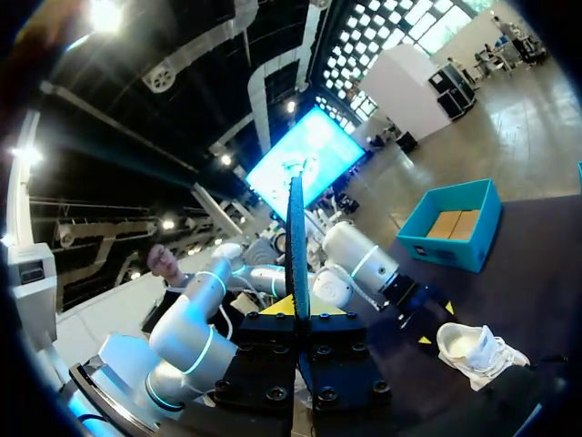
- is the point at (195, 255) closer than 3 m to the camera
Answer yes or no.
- no
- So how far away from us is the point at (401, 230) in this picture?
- I'd say 0.7 m.
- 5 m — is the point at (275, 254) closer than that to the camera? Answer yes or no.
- yes
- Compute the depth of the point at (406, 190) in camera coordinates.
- Somewhere near 3.3 m.
